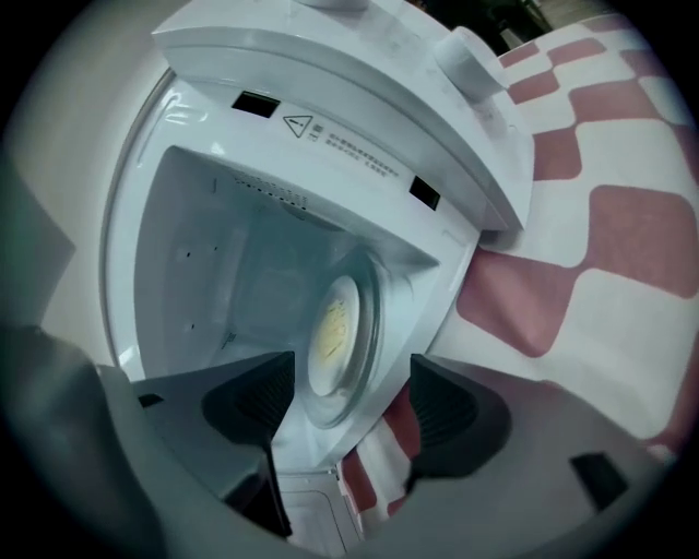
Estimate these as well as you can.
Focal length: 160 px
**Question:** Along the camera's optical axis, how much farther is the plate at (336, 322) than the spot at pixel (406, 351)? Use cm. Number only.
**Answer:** 7.5

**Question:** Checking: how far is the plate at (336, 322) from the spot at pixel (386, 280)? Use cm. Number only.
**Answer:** 8.0

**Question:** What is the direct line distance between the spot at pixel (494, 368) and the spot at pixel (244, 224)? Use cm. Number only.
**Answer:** 34.7

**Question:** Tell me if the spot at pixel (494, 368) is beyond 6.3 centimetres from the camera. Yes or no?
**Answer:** Yes.

